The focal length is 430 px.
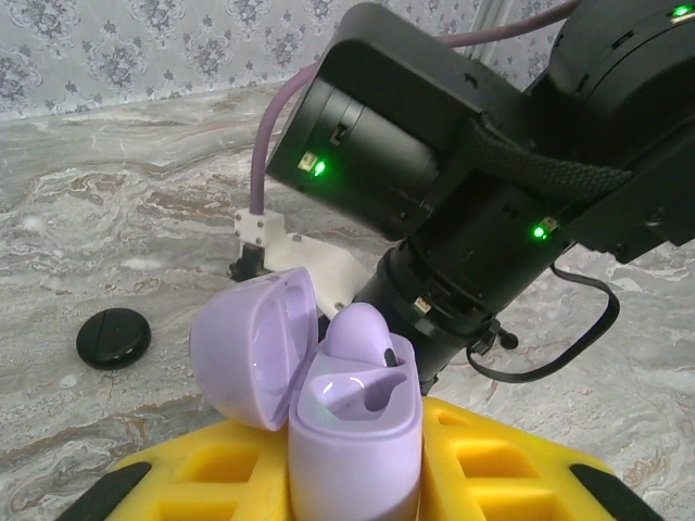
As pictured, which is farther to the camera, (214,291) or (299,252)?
(214,291)

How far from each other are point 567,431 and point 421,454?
1.111 feet

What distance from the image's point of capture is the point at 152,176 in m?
0.454

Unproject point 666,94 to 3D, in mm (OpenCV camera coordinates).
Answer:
(83, -44, 111)

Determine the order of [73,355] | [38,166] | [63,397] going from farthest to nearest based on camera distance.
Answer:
[38,166]
[73,355]
[63,397]

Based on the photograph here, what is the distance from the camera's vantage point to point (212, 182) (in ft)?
1.523

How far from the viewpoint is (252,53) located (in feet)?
1.996

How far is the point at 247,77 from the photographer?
62.9cm

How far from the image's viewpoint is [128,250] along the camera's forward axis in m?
0.386

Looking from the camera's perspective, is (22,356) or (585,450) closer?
(22,356)

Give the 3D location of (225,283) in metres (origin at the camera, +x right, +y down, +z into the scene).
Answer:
(-0.114, 0.020, 0.380)

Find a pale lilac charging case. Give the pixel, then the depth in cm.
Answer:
[353, 445], 5.7 cm

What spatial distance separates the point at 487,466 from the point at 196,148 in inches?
19.93

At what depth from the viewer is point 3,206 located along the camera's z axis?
0.393 m

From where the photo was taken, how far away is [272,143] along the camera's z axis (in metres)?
0.526

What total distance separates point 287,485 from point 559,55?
162 millimetres

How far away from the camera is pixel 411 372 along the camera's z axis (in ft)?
0.252

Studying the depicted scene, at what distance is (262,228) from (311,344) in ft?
0.444

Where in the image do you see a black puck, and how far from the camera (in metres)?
[113, 337], 0.308 metres
